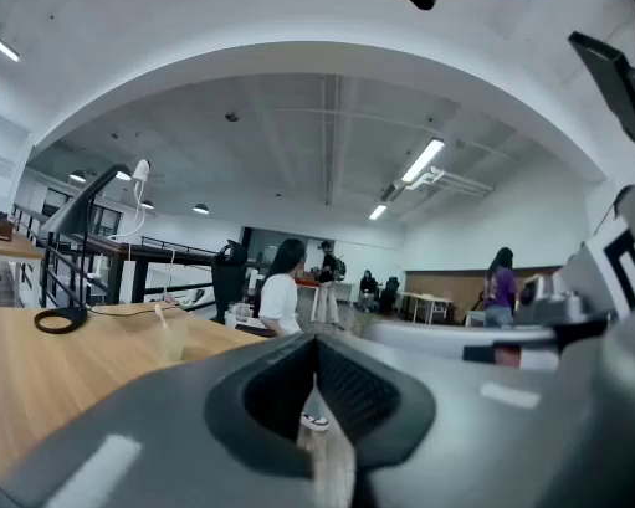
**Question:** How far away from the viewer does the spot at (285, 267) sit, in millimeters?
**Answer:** 1324 millimeters

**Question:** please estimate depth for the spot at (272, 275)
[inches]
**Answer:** 51.5 inches

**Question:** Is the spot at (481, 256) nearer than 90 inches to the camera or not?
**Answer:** no

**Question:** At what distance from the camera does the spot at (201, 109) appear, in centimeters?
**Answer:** 242.2 centimeters

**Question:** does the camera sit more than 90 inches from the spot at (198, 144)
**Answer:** yes

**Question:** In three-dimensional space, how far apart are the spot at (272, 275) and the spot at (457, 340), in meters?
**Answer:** 1.301 meters

